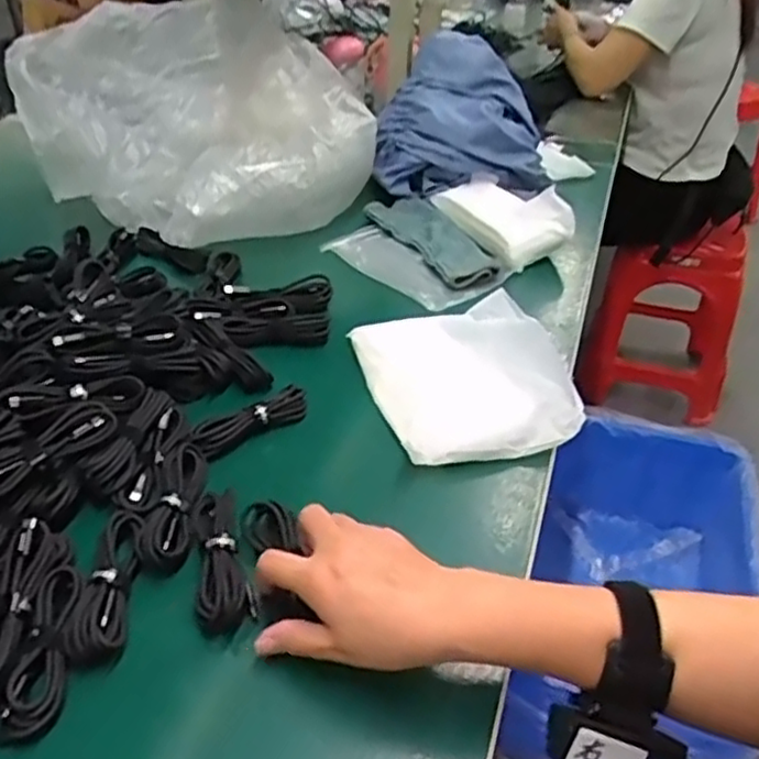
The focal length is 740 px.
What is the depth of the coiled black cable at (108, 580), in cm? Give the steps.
Edges: (140, 516), (80, 668)
Actual span: about 10.8 cm
Apparent span = sqrt((140 - 80)^2 + (668 - 516)^2) = 163 px
Distance = focal length * actual span / apparent span = 740 * 10.8 / 163 = 49.0 cm
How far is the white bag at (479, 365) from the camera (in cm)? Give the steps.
Edges: (378, 409), (565, 358)
Actual span: about 17.6 cm
Apparent span = sqrt((565 - 378)^2 + (409 - 358)^2) = 194 px
Distance = focal length * actual span / apparent span = 740 * 17.6 / 194 = 67.1 cm
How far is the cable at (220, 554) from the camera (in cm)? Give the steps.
Edges: (208, 492), (230, 635)
Actual span: about 9.8 cm
Apparent span = sqrt((230 - 208)^2 + (635 - 492)^2) = 145 px
Distance = focal length * actual span / apparent span = 740 * 9.8 / 145 = 50.0 cm
